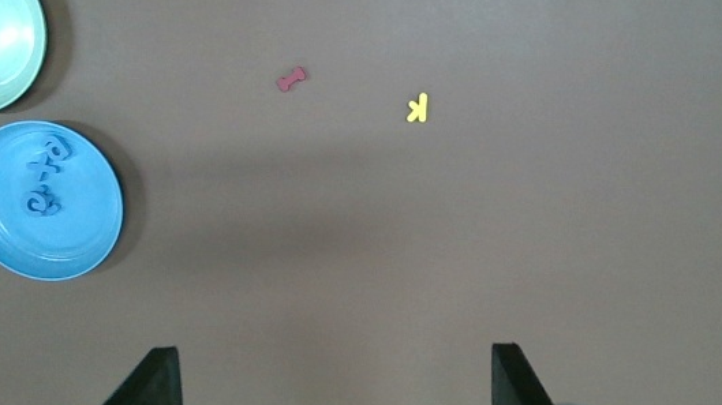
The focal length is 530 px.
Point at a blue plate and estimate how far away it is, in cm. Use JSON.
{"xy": [40, 191], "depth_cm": 64.2}
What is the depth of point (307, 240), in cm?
65.2
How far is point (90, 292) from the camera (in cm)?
67.7
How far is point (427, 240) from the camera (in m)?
0.646
